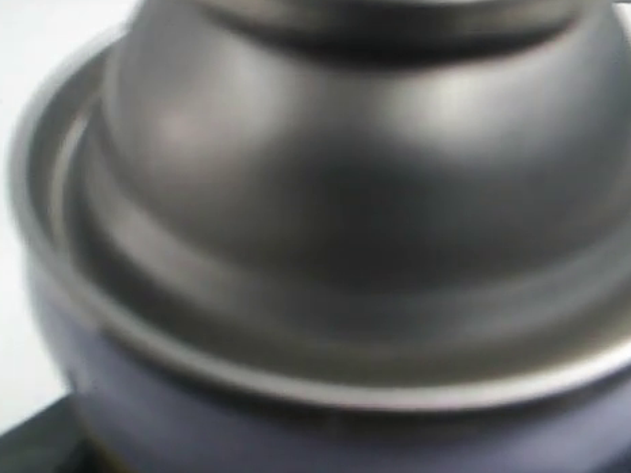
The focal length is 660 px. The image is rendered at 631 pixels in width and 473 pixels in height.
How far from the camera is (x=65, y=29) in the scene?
0.387m

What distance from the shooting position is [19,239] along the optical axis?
259 millimetres

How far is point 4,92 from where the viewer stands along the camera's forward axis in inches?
13.24

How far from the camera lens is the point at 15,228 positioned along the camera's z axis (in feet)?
0.867

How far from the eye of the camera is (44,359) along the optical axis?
21.7 centimetres

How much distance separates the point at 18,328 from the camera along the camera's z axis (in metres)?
0.226

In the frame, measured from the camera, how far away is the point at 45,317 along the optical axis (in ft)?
0.782

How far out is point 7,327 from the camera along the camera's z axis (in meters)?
0.227

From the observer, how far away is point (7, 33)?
1.257 ft

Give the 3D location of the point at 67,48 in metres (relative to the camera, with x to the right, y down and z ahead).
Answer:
(-0.135, -0.103, 0.370)

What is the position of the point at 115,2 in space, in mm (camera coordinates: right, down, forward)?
(-122, -143, 413)
